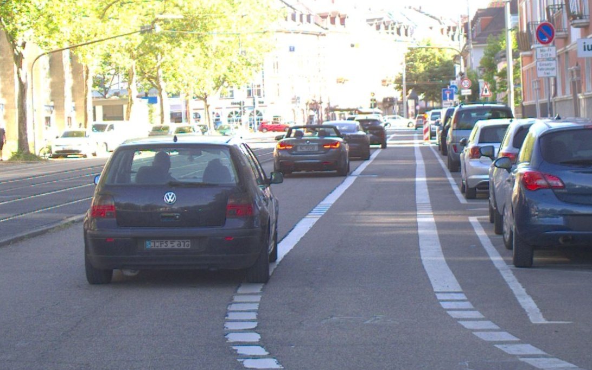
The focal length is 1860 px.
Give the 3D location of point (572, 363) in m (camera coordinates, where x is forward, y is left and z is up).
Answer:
(11.55, -1.70, -1.09)

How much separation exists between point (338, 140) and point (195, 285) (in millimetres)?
29269

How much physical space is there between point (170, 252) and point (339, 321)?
8.97 ft

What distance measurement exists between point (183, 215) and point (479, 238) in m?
7.45

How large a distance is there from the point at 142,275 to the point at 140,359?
15.6ft

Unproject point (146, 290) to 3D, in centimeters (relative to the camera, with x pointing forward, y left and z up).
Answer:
(1627, 131, -92)

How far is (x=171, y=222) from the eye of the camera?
16188 mm

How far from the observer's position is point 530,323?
13794 millimetres

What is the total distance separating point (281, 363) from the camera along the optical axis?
11619 millimetres

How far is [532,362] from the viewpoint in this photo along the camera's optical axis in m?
11.7

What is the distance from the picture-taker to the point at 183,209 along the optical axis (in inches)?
636

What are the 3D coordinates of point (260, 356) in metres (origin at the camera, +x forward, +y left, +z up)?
(11.93, 0.23, -1.09)

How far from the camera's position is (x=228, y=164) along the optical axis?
53.9 ft

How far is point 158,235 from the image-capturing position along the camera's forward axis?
16.0 metres

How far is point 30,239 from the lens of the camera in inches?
910

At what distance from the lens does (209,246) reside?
15.9m
